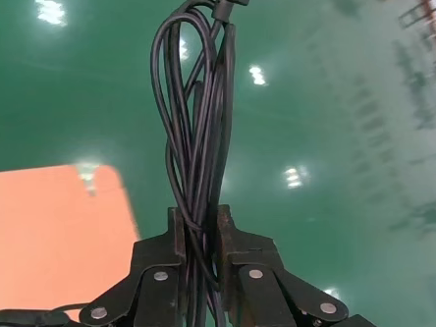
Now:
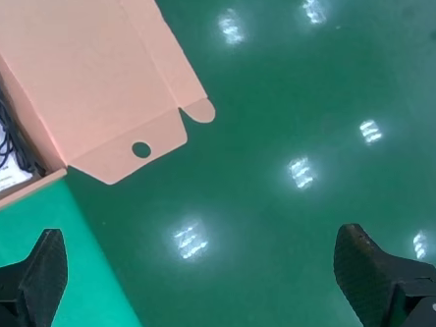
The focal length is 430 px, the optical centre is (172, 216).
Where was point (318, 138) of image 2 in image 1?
out of view
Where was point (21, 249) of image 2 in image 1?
out of view
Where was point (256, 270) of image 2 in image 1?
out of view
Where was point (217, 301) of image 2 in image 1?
out of view
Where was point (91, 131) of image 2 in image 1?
out of view
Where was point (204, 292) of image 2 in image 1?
out of view
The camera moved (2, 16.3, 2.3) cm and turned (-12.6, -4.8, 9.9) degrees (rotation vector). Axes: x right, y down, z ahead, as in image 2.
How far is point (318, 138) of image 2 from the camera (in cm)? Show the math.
Match in image 1: out of view, so can't triangulate
Estimated depth ≈ 84.7 cm
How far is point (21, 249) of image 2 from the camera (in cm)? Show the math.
Match in image 1: out of view, so can't triangulate
Estimated depth ≈ 48.3 cm
